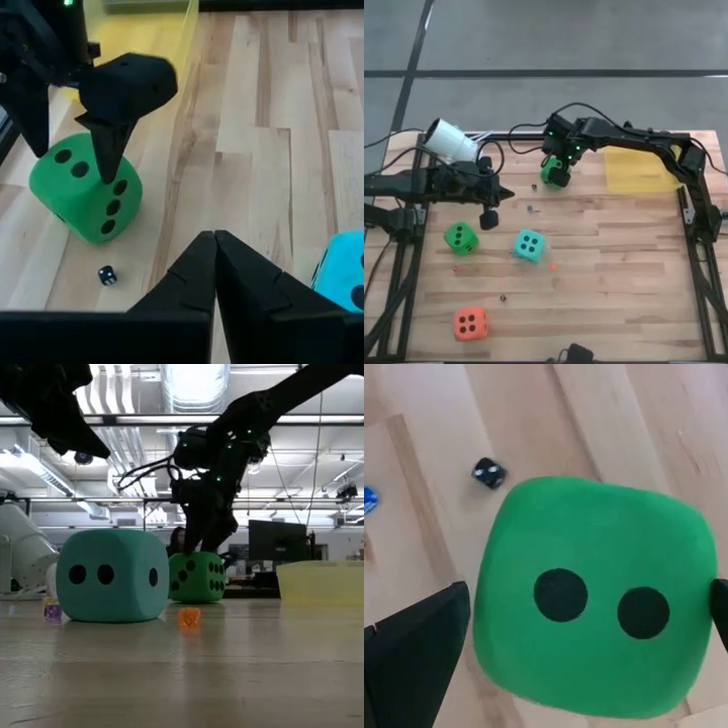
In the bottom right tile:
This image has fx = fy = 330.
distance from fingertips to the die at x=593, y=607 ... 9 millimetres
